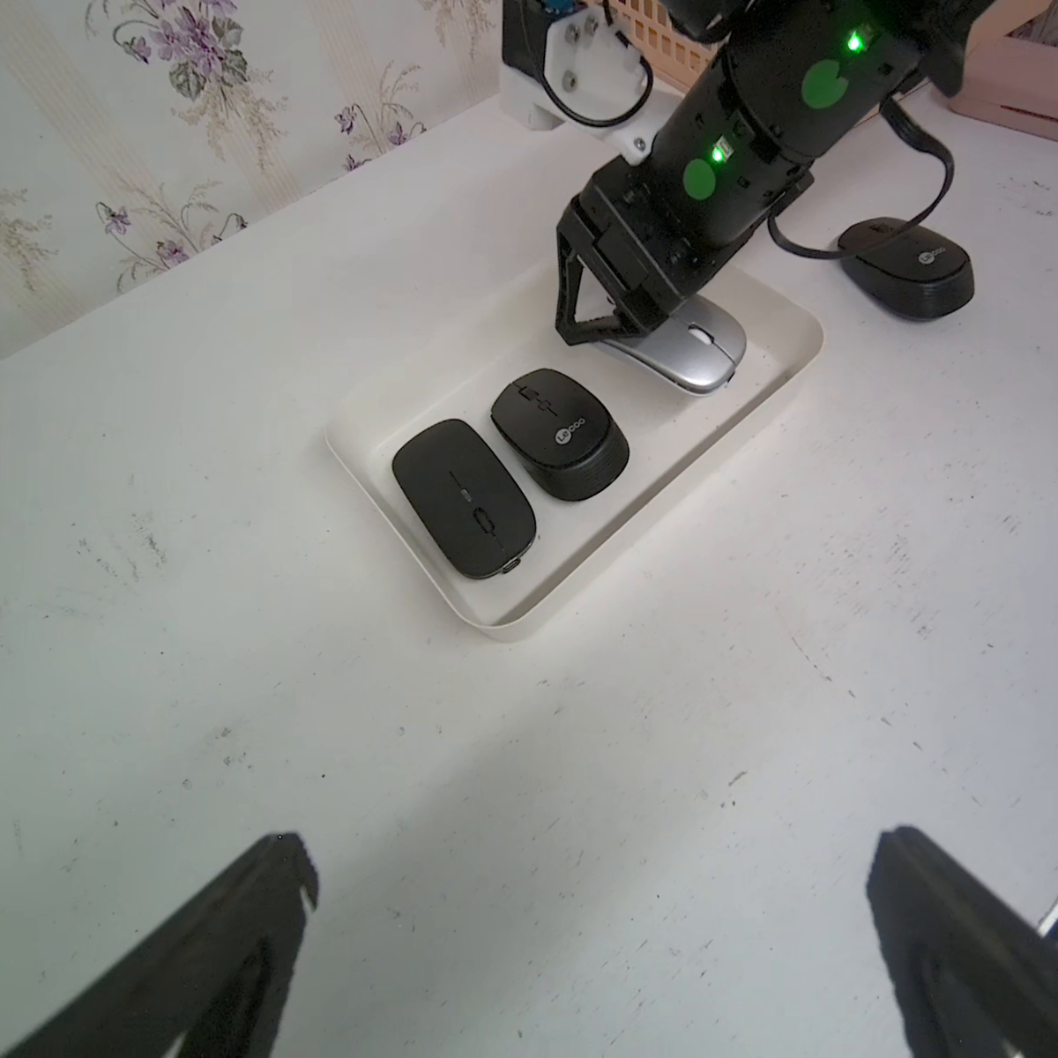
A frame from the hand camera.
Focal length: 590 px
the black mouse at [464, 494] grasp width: 6 cm
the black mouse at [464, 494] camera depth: 34 cm
